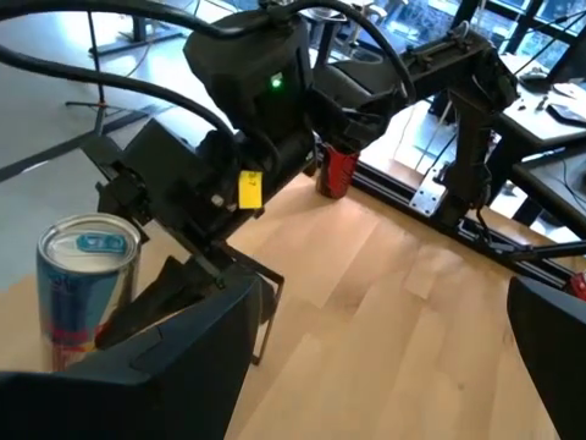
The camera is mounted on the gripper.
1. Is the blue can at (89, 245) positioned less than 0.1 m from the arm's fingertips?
Nope
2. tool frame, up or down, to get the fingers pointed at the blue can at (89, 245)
Down
